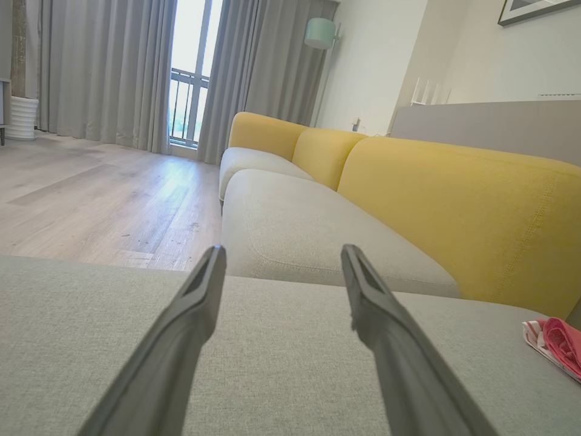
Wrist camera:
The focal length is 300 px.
the spot at pixel [387, 318] depth (from camera) ... 7.3 centimetres
range to the spot at pixel [549, 269] ... 69.4 centimetres
range to the spot at pixel [499, 66] ... 150.3 centimetres
